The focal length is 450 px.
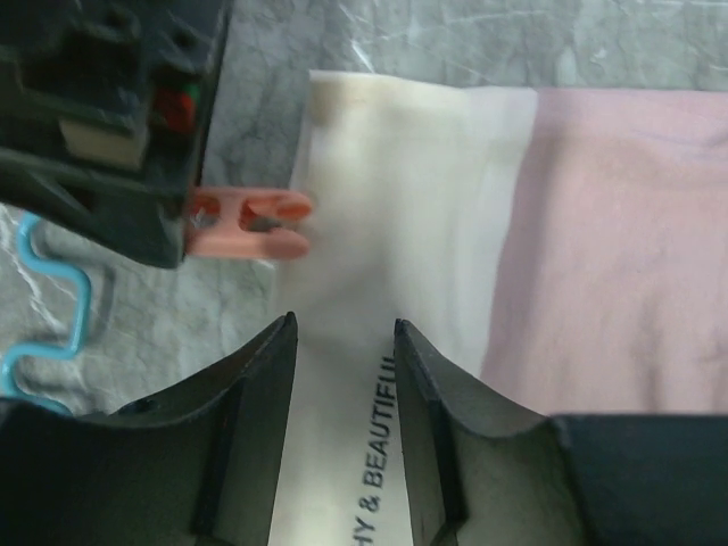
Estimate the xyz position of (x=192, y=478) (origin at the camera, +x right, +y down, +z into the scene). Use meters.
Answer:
(-0.024, 0.029, 0.063)

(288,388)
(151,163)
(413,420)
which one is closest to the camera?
(151,163)

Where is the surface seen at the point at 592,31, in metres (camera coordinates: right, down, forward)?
(0.082, -0.087, 0.157)

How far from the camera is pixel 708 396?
0.152 m

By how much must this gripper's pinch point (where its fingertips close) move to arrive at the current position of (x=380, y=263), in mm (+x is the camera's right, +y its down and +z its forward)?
(12, -22, 6)

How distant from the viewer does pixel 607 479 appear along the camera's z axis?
3.1cm

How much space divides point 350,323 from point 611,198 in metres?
0.101

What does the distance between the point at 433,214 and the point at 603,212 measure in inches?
2.32

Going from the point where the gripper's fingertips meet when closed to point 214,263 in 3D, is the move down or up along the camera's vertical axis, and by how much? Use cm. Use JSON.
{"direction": "up", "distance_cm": 2.2}

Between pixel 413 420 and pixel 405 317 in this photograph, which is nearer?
pixel 413 420

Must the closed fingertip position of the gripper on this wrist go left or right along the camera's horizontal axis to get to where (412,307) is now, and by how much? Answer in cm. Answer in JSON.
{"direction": "right", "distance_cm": 2.3}

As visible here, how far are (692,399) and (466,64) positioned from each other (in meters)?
0.141

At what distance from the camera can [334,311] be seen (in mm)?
156

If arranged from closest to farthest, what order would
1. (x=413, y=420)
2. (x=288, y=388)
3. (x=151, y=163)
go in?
(x=151, y=163)
(x=413, y=420)
(x=288, y=388)

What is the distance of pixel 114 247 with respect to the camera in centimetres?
12.7

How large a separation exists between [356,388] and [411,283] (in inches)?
1.62

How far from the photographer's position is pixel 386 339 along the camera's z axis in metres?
0.155

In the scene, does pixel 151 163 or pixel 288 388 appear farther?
pixel 288 388

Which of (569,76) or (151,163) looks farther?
(569,76)

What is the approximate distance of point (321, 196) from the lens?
15.8 cm

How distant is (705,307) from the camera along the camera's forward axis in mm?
154

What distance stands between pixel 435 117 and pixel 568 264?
6.9 cm

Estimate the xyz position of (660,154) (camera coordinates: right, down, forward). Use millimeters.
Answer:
(105, -43, 155)

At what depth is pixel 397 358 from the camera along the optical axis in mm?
142

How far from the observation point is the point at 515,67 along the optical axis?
0.517ft

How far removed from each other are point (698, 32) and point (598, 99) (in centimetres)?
4.2

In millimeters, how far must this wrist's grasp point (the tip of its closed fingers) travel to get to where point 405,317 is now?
22
